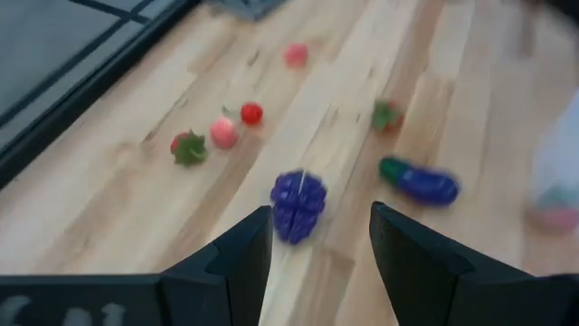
(1) To get the roundish purple fruit @ (298, 191) over to the eggplant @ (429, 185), would it have to go right or left in the image?
Solution: right
(2) Would the fingertips stop short of being level with the eggplant if the gripper moved 300mm the way it points? Reply YES or NO.
Solution: NO
